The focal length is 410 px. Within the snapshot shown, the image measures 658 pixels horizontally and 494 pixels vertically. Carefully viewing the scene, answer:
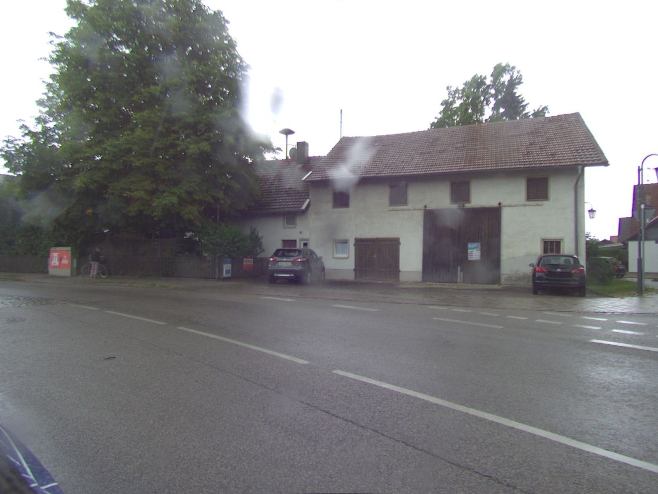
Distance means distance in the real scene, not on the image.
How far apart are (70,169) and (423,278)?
674 inches

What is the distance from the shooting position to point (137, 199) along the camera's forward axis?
60.6 feet

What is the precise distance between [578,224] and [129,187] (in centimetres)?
1957

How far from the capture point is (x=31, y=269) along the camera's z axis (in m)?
25.0

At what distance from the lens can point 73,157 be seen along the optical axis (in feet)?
65.1

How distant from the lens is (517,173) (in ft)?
61.5

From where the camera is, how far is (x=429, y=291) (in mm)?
15498

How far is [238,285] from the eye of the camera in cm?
1780

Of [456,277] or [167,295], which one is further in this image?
[456,277]

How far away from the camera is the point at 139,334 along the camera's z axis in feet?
58.7

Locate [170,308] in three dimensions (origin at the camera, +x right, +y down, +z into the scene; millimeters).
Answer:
(-4051, 1549, 10667)

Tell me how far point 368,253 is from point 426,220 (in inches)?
133

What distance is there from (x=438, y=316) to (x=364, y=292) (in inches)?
230

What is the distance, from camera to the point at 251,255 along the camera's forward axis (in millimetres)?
21478

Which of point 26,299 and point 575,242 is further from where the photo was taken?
point 575,242

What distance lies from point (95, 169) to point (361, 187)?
12.3 metres

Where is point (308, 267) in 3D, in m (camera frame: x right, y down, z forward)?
(-0.85, 0.83, 17.29)

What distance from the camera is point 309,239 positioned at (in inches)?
889

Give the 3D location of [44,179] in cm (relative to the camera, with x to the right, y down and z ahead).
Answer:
(-1223, -283, 1805)

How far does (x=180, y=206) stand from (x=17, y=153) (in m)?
7.10

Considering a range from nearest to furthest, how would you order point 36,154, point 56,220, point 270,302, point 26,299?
point 270,302, point 26,299, point 36,154, point 56,220

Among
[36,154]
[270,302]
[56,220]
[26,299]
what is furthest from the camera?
[56,220]

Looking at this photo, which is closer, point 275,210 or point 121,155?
point 121,155
